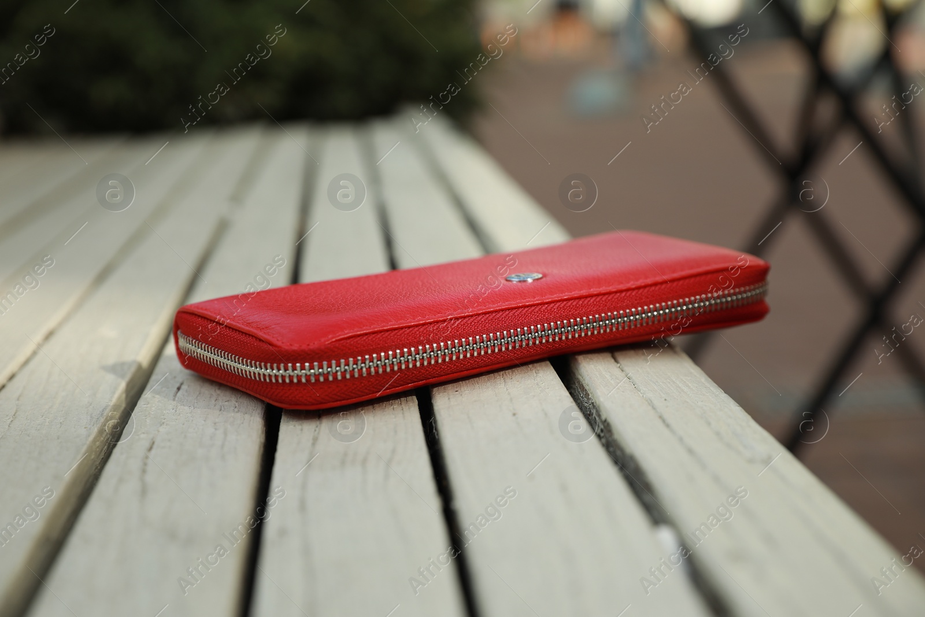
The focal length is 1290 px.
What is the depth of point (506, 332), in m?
0.402
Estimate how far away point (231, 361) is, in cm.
39.5
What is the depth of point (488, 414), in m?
0.384
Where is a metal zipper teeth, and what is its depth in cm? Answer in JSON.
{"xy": [469, 343], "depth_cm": 39.8}
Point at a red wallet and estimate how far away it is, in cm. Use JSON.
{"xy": [465, 314], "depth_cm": 39.7}
